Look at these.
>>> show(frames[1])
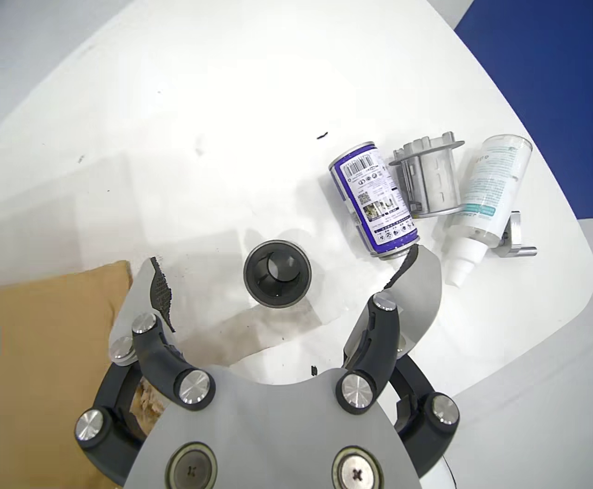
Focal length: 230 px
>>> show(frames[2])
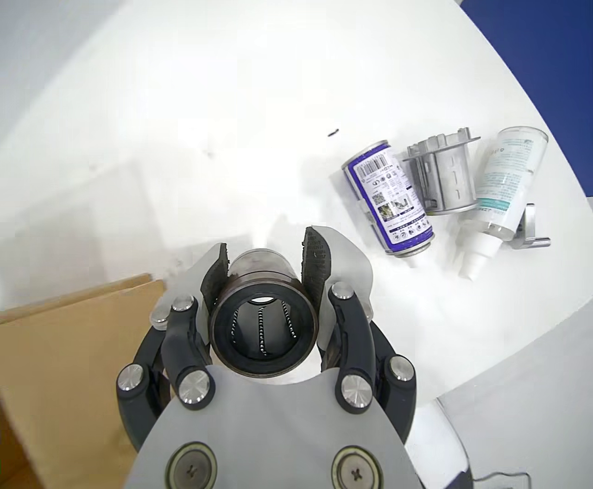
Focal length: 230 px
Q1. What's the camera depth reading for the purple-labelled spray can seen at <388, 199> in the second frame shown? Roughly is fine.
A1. 7 inches

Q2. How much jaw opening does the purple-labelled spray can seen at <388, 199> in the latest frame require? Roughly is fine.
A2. 2 inches

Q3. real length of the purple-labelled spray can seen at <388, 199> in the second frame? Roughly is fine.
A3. 4 inches

